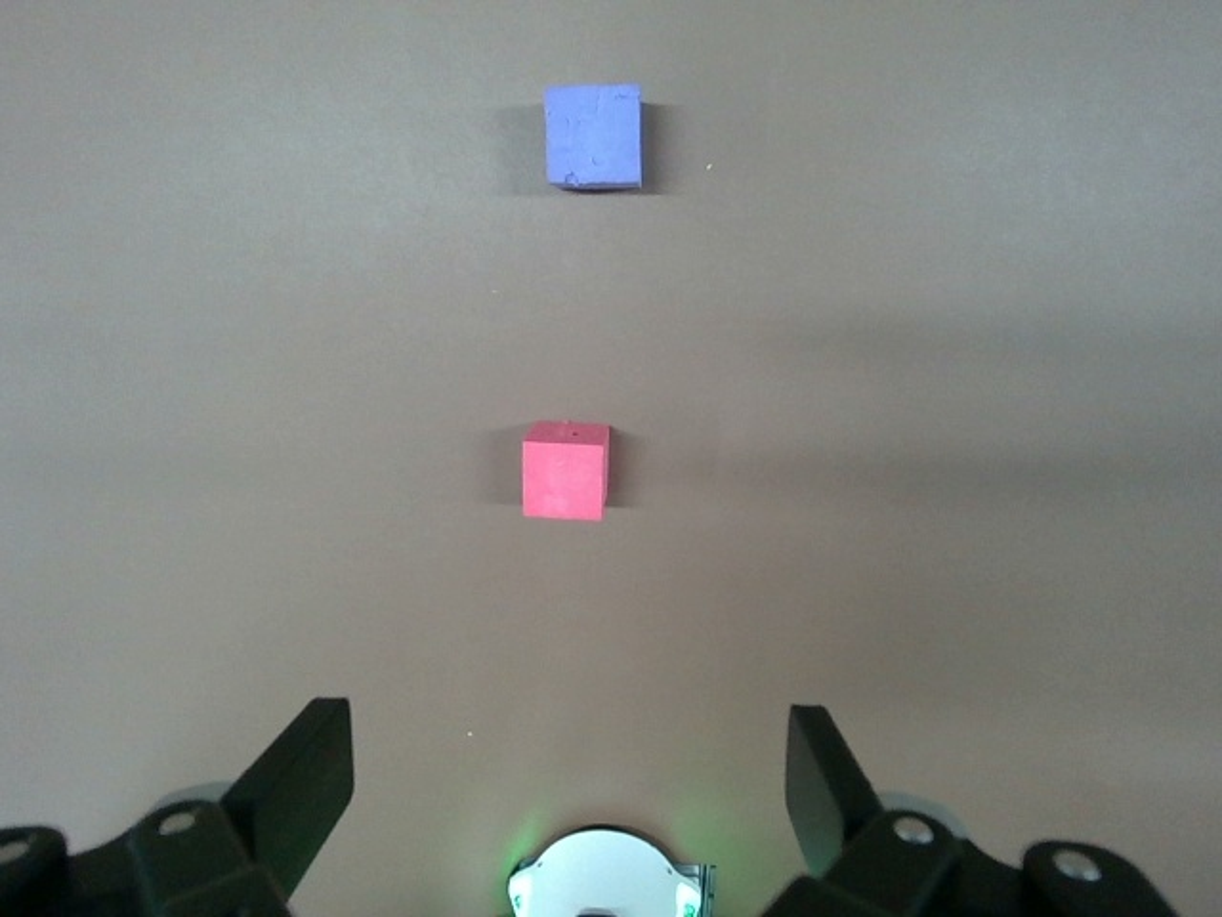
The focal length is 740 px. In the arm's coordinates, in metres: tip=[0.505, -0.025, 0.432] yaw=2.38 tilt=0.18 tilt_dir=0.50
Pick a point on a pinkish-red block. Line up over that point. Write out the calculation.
Pinkish-red block: at (566, 453)
Where the gripper would land: (633, 402)
Error right in the picture ~ -0.047 m
Error up in the picture ~ -0.027 m
Picture right, in the arm's axes = (cos(yaw), sin(yaw)) = (cos(2.38), sin(2.38)) = (-0.724, 0.690)
Picture up, in the arm's axes = (-sin(yaw), cos(yaw)) = (-0.690, -0.724)
Move = error right * picture right + error up * picture up = -0.047 * (-0.724, 0.690) + (-0.027) * (-0.690, -0.724) = (0.053, -0.013) m
New position = tip + move = (0.505, -0.025) + (0.053, -0.013) = (0.558, -0.038) m
Distance to move = sqrt(0.053**2 + (-0.013)**2) = 0.055 m
Lined up already (within 0.02 m)? 0.055 >= 0.02, so no
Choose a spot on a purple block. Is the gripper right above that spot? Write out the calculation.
Purple block: at (592, 119)
Where the gripper would land: (633, 402)
Error right in the picture ~ -0.021 m
Error up in the picture ~ 0.196 m
Picture right, in the arm's axes = (cos(yaw), sin(yaw)) = (cos(2.38), sin(2.38)) = (-0.724, 0.690)
Picture up, in the arm's axes = (-sin(yaw), cos(yaw)) = (-0.690, -0.724)
Move = error right * picture right + error up * picture up = -0.021 * (-0.724, 0.690) + 0.196 * (-0.690, -0.724) = (-0.120, -0.156) m
New position = tip + move = (0.505, -0.025) + (-0.120, -0.156) = (0.385, -0.181) m
Distance to move = sqrt((-0.120)**2 + (-0.156)**2) = 0.197 m
Lined up (within 0.02 m)? 0.197 >= 0.02, so no
